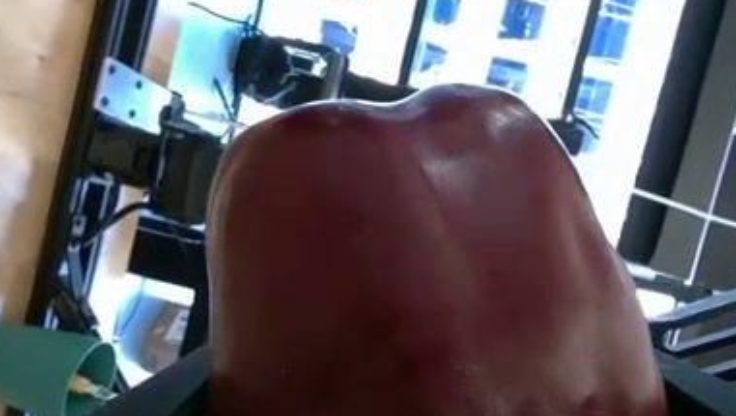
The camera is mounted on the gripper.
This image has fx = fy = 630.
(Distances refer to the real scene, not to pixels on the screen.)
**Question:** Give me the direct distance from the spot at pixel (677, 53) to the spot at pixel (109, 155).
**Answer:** 107.8 inches

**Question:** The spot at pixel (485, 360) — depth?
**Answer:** 2.8 inches

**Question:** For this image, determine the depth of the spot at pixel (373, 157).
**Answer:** 3.0 inches

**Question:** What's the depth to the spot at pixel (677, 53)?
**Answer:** 108.3 inches

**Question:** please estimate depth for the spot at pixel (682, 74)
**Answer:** 108.3 inches

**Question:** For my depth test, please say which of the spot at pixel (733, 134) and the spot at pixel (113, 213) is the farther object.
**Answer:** the spot at pixel (733, 134)

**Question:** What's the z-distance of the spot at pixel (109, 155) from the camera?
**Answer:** 23.7 inches

